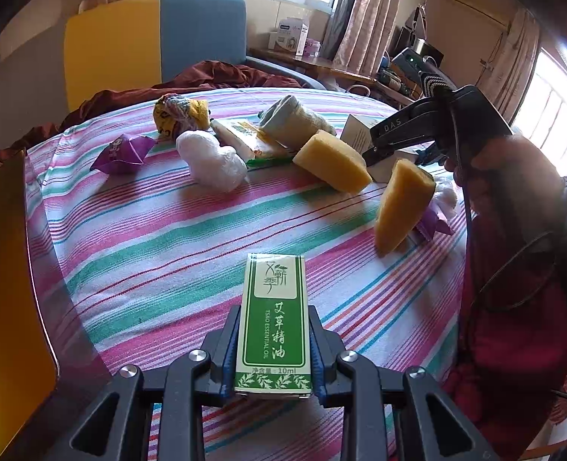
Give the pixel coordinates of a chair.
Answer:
(158, 44)

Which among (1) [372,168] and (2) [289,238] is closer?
(2) [289,238]

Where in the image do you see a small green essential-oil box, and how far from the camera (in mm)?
(273, 322), 90 mm

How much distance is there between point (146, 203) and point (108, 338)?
0.111 meters

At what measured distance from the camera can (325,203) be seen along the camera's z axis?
8.19 inches

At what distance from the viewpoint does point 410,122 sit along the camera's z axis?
0.518 feet

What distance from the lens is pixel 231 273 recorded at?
0.465 feet

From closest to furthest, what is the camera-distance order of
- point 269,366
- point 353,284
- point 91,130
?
point 269,366 → point 353,284 → point 91,130

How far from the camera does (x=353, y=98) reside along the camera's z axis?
0.565 m

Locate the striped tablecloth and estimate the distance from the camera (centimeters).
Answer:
(165, 232), 15.0 centimeters

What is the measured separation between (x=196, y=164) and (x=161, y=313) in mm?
120

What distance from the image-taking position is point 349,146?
0.690 feet

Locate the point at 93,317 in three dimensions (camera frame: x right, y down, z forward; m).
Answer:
(-0.115, 0.050, 0.097)

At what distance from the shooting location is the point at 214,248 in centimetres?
15.1

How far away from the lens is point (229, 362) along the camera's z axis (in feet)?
0.237

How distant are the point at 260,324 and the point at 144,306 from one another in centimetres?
7.6

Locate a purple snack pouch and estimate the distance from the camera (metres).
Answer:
(123, 155), 0.160 metres

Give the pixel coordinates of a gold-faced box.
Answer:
[7,308]

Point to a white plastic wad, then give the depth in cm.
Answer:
[212, 161], 17.5 cm

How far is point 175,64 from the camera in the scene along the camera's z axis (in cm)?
64.6

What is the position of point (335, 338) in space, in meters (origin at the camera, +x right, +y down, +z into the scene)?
(0.022, 0.044, 0.087)

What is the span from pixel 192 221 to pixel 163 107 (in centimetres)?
15.3

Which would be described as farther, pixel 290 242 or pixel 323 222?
pixel 323 222
